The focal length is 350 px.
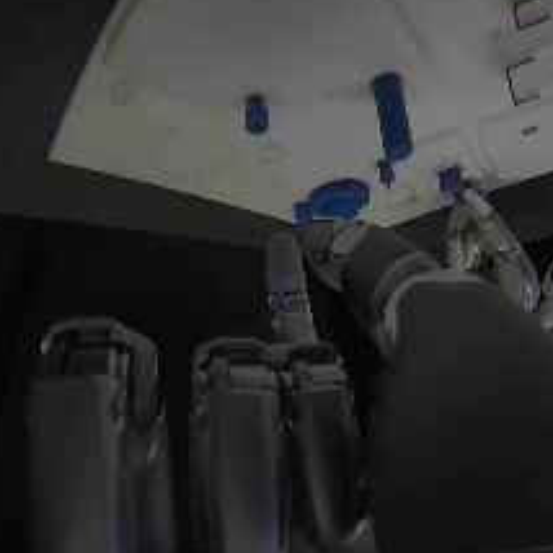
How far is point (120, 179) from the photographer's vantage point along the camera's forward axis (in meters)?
0.272

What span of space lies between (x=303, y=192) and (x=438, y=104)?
5.73 inches

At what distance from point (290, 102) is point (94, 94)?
0.112 m

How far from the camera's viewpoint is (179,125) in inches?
8.51

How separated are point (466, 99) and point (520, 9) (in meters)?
0.087

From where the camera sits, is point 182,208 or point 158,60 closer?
point 158,60

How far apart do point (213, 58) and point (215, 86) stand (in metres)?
0.018

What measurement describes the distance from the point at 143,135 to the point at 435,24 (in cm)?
18.2

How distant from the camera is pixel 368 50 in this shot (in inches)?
6.15

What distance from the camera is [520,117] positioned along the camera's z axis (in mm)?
211

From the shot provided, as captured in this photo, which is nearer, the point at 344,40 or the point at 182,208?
the point at 344,40

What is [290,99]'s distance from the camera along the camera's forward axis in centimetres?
18.9

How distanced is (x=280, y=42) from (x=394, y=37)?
54mm

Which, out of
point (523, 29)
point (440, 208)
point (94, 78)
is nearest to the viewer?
point (523, 29)

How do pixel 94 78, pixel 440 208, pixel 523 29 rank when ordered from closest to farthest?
pixel 523 29 < pixel 94 78 < pixel 440 208

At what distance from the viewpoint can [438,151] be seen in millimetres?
267

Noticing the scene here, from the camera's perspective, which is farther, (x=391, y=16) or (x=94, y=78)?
(x=94, y=78)

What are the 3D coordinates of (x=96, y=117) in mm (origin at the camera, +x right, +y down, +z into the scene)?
(-111, -76, 196)

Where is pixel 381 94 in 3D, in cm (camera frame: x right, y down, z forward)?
(5.3, -7.9, 17.3)

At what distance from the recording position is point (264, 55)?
0.515ft

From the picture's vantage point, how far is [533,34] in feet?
0.427

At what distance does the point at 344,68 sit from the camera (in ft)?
0.551

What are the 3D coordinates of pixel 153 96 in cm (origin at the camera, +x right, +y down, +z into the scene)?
(-7.3, -8.1, 19.0)
